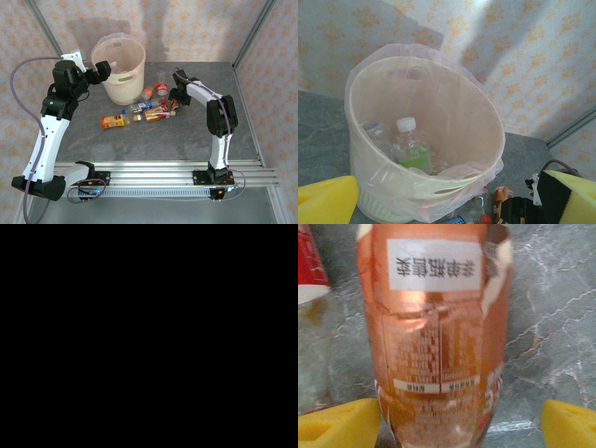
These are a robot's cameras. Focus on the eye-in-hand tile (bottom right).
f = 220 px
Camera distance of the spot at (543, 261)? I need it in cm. Close to 11.2 cm.
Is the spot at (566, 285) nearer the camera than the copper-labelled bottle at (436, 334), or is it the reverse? Should be the copper-labelled bottle at (436, 334).
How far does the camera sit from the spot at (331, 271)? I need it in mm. Looks like 136 mm.
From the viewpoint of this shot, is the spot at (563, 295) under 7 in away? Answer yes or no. Yes
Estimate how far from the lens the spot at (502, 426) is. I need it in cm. 13.7 cm or so.
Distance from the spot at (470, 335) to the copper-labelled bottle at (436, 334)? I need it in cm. Somewhere around 1.1 cm.
